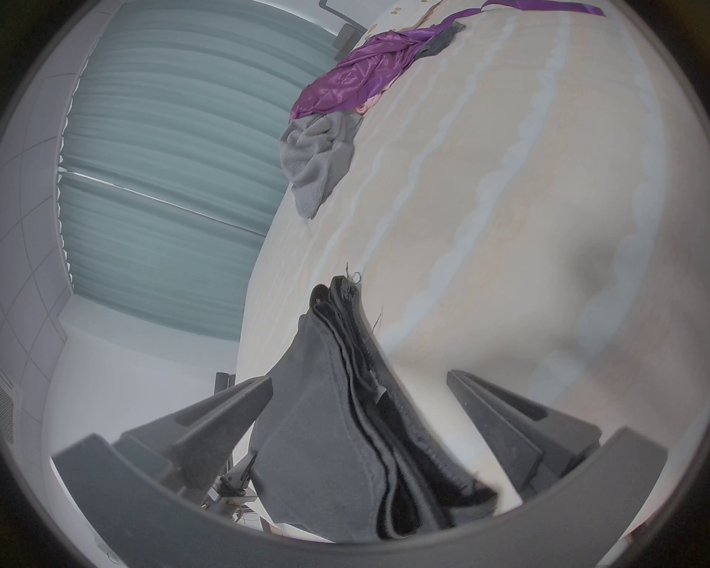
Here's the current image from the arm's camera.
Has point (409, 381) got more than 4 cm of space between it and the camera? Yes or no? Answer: Yes.
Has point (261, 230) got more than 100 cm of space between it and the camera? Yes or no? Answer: Yes.
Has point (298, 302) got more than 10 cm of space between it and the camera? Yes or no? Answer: Yes.
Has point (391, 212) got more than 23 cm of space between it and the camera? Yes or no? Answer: No.
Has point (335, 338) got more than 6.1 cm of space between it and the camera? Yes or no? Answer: Yes.
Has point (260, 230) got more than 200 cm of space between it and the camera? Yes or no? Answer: No.
